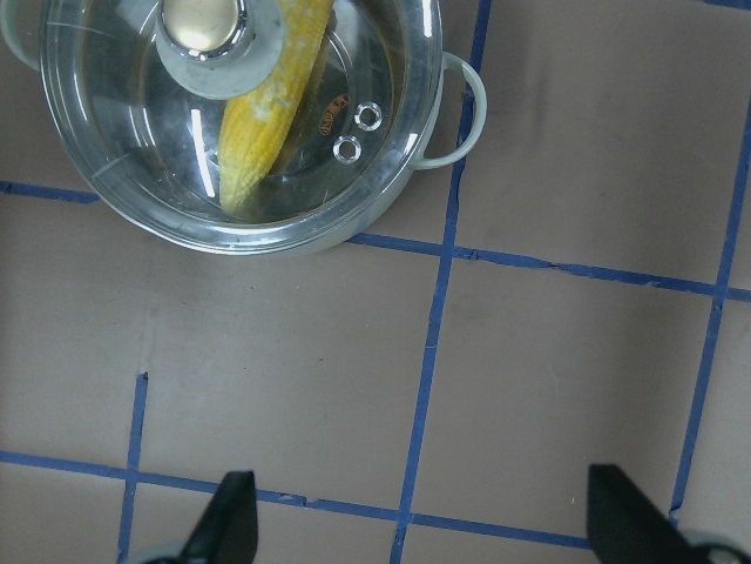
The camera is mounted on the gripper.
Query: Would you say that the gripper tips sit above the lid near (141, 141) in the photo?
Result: no
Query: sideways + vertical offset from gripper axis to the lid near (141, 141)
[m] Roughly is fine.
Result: 0.18 m to the left, then 0.13 m up
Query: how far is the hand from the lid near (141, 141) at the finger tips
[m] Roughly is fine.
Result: 0.33 m
